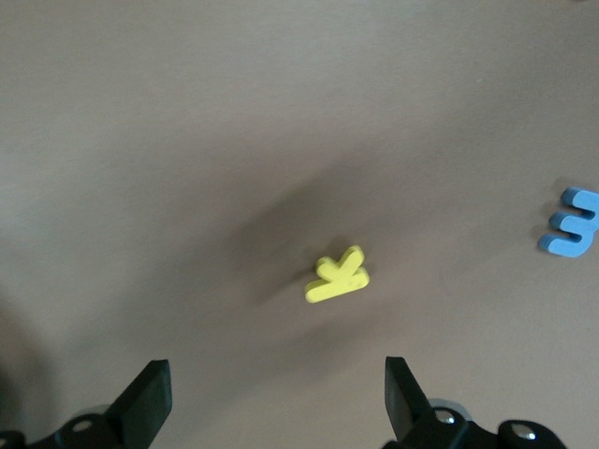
The segment joining the surface at (249,252) and the surface at (92,150) has a length of 0.09 metres.
The picture puts the surface at (92,150) at a depth of 0.16 metres.
Subtracting the depth of the surface at (182,59) from that of the surface at (372,256) gives 0.04 metres.
The surface at (249,252) sits 0.19 metres from the camera.
The distance from the camera to the surface at (520,301) comes out to 0.21 metres.
